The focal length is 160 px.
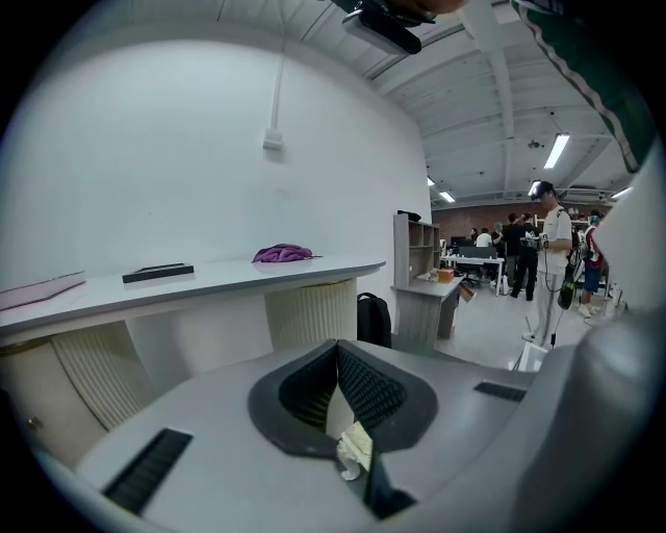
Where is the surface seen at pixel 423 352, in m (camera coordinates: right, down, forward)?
(0.664, 0.638, 0.976)

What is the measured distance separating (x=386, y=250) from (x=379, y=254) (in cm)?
10.2

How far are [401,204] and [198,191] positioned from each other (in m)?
1.423

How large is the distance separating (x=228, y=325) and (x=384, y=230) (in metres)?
1.150

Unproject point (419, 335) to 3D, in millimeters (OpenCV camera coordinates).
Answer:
(736, 592, 1163)

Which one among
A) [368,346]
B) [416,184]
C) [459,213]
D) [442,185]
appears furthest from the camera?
[459,213]

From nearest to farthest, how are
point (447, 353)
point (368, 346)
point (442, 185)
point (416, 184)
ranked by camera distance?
point (368, 346)
point (447, 353)
point (416, 184)
point (442, 185)

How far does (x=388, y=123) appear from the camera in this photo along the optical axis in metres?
1.153

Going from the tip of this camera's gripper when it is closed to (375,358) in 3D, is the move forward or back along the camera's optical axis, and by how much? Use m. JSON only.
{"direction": "back", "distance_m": 0.029}

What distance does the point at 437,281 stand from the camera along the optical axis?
1301 mm

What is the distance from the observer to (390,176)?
116.9 centimetres

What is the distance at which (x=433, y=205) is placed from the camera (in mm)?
4952

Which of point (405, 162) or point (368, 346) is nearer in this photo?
point (368, 346)

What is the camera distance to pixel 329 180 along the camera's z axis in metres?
0.824

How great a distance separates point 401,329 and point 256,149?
5.438 feet

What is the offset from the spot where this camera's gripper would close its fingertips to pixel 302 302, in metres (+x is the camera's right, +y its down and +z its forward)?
(-0.075, 0.028, 0.228)

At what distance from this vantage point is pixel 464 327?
5.271 ft

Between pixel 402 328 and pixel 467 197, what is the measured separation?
5698 mm

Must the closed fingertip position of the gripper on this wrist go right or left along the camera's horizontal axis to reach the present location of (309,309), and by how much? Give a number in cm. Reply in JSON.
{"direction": "left", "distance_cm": 5.9}

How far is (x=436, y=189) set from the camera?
3693 millimetres

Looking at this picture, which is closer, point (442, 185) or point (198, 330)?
point (198, 330)

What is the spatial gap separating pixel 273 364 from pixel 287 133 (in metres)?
0.957

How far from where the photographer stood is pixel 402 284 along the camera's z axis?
1.244 metres

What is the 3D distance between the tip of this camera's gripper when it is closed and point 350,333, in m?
0.345

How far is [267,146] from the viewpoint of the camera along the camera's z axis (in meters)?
0.599

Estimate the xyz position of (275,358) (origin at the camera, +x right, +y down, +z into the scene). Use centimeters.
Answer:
(-3.4, 5.5, 8.2)

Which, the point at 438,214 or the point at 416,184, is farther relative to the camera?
the point at 438,214
